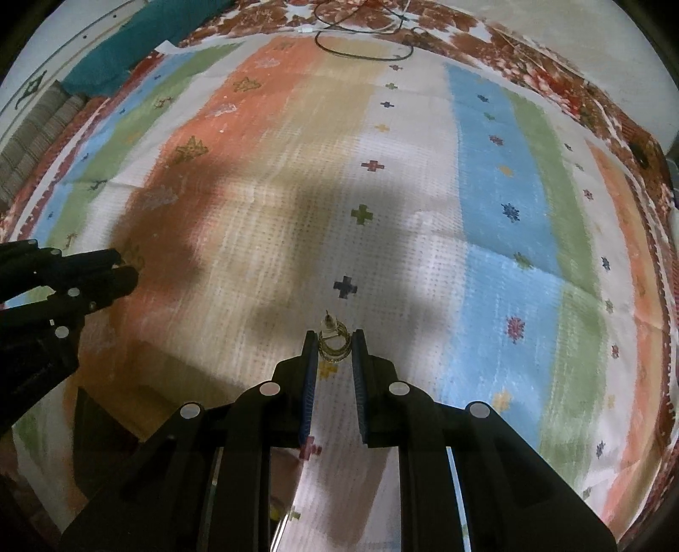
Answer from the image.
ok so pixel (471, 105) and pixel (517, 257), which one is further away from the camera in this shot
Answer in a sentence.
The more distant is pixel (471, 105).
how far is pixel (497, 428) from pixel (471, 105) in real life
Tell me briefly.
roughly 38.5 centimetres
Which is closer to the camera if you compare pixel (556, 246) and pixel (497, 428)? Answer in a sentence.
The nearer one is pixel (497, 428).
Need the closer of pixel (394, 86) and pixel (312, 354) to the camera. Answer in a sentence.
Pixel (312, 354) is nearer.
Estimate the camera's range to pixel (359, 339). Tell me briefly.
11.2 centimetres, roughly.
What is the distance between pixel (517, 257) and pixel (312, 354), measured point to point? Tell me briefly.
Around 19.4 centimetres.
